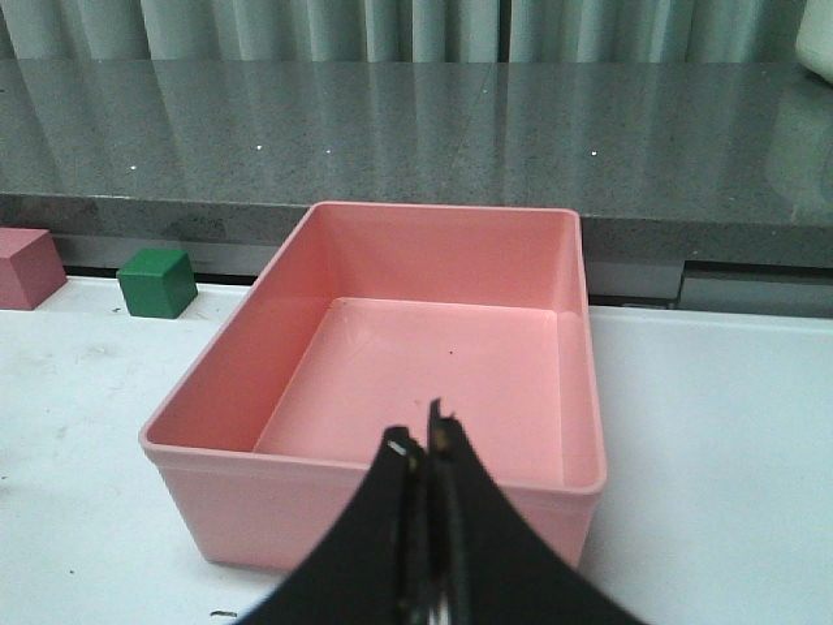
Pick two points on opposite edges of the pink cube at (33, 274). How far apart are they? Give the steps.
Physical span ≈ 8.0 cm
Opposite edges: (33, 229), (33, 309)
Span in the image = 309 - 229 = 80 px
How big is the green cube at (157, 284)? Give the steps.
Physical span ≈ 6.7 cm
Opposite edges: (157, 249), (157, 317)
Span in the image = 317 - 249 = 68 px
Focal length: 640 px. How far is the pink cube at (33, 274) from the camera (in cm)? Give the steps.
Depth = focal length · physical span / span in the image = 640 · 8.0 / 80 = 64.0 cm
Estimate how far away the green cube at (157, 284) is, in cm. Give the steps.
Depth = focal length · physical span / span in the image = 640 · 6.7 / 68 = 63.1 cm
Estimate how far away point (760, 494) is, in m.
0.419
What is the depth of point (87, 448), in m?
0.477
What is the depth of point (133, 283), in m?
0.605
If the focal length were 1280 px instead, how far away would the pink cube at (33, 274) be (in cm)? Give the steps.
Depth = focal length · physical span / span in the image = 1280 · 8.0 / 80 = 128.0 cm
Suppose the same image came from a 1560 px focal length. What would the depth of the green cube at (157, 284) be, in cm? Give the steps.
Depth = focal length · physical span / span in the image = 1560 · 6.7 / 68 = 153.7 cm
